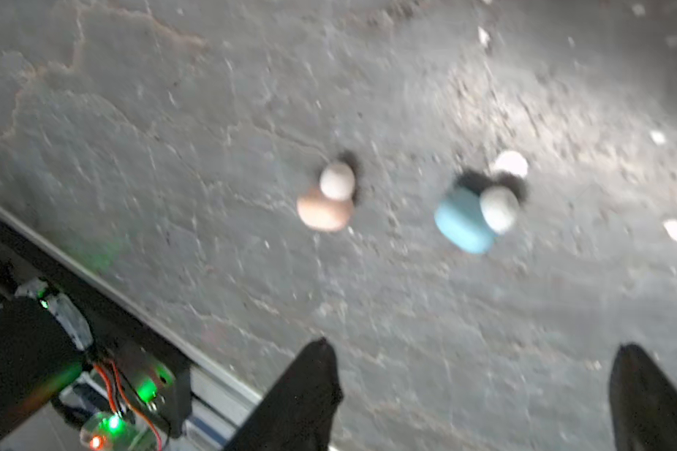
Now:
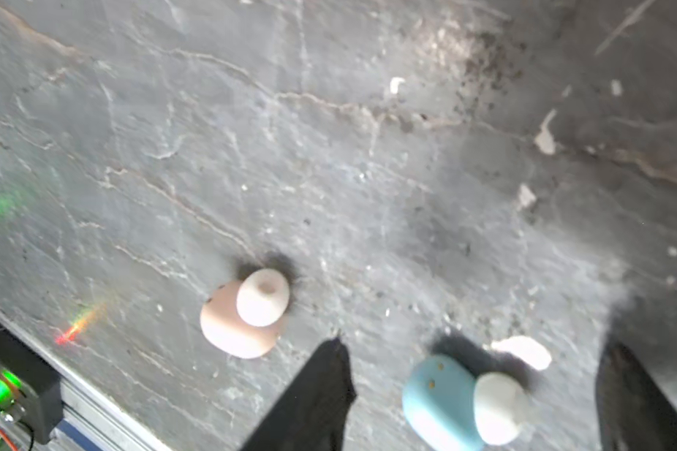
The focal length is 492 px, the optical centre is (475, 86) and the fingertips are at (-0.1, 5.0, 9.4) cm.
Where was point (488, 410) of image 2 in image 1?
[491, 210]
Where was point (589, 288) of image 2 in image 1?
[535, 92]
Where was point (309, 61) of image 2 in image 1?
out of view
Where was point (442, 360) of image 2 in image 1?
[458, 190]
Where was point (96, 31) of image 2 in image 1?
[222, 20]
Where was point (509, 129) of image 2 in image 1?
out of view
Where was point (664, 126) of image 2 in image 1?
out of view
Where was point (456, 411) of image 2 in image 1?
[472, 216]
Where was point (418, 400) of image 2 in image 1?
[444, 211]
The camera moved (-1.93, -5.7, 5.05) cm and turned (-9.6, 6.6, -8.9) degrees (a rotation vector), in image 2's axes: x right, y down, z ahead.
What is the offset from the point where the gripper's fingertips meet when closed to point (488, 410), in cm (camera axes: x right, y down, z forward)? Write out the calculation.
Same point in image 1: (491, 210)
Lens distortion: small
Without the rotation = (491, 210) rotated by (9.6, -6.6, 8.9) degrees = (422, 122)
Disparity in y = 122 - 410 = -288 px
Pixels from centre = 122 - 86 = 36 px
Depth = (focal length × move down - pixels from centre × move ahead) / disparity = (492 × (-5.7) - 36 × 5.05) / (-288) = (-2804.4 - 181.8) / (-288) = -2986.2 / (-288) = 10.4 cm
Right of the camera ≈ 0.3 cm
Down from the camera ≈ 6.5 cm
Offset = (right, down, depth) - fingertips = (0.3, 6.5, 10.4) - (-0.1, 5.0, 9.4) = (0.4, 1.5, 1.0) cm
Between the fingers? maybe
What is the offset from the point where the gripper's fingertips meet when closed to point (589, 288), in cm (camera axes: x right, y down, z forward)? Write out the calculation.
Same point in image 1: (535, 92)
Lens distortion: small
Without the rotation = (535, 92) rotated by (9.6, -6.6, 8.9) degrees = (483, 14)
Disparity in y = 14 - 288 = -274 px
Pixels from centre = 14 - 86 = -72 px
Depth = (focal length × move down - pixels from centre × move ahead) / disparity = (492 × (-5.7) - (-72) × 5.05) / (-274) = (-2804.4 - (-363.6)) / (-274) = -2440.8 / (-274) = 8.9 cm
Right of the camera ≈ 2.1 cm
Down from the camera ≈ 3.4 cm
Offset = (right, down, depth) - fingertips = (2.1, 3.4, 8.9) - (-0.1, 5.0, 9.4) = (2.2, -1.6, -0.5) cm
Between the fingers? maybe
